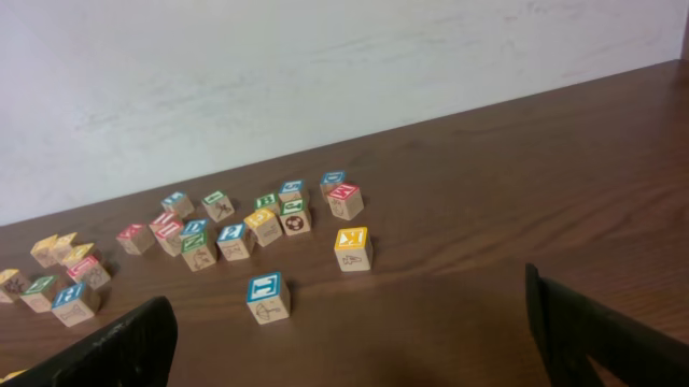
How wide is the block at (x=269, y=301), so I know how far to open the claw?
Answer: 36 mm
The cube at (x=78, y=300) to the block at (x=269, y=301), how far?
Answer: 230 mm
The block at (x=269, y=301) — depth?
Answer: 301 mm
